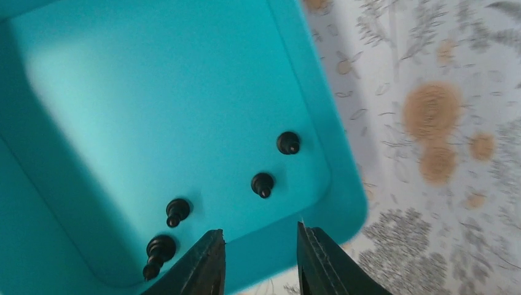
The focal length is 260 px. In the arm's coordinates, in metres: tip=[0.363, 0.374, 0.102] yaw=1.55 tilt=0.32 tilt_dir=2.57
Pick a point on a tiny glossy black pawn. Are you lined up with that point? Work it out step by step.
Tiny glossy black pawn: at (263, 182)
Spot straight below the gripper: (246, 176)
Offset right in the picture ~ 0.011 m
Offset up in the picture ~ -0.003 m
Picture right, in the arm's axes = (cos(yaw), sin(yaw)) = (cos(1.55), sin(1.55)) = (0.021, 1.000)
Picture up, in the arm's axes = (-sin(yaw), cos(yaw)) = (-1.000, 0.021)
Move = offset right * picture right + offset up * picture up = 0.011 * (0.021, 1.000) + (-0.003) * (-1.000, 0.021) = (0.003, 0.011) m
Goal = tip + move = (0.363, 0.374) + (0.003, 0.011) = (0.366, 0.385) m
Length of the move = sqrt(0.003**2 + 0.011**2) = 0.011 m
Lined up (within 0.02 m)? 0.011 < 0.02, so yes
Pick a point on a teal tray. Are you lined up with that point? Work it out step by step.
Teal tray: at (158, 88)
Spot straight below the gripper: (246, 176)
Offset right in the picture ~ -0.054 m
Offset up in the picture ~ 0.061 m
Picture right, in the arm's axes = (cos(yaw), sin(yaw)) = (cos(1.55), sin(1.55)) = (0.021, 1.000)
Picture up, in the arm's axes = (-sin(yaw), cos(yaw)) = (-1.000, 0.021)
Move = offset right * picture right + offset up * picture up = -0.054 * (0.021, 1.000) + 0.061 * (-1.000, 0.021) = (-0.062, -0.053) m
Goal = tip + move = (0.363, 0.374) + (-0.062, -0.053) = (0.301, 0.321) m
Length of the move = sqrt((-0.062)**2 + (-0.053)**2) = 0.082 m
Lined up (within 0.02 m)? 0.082 >= 0.02, so no
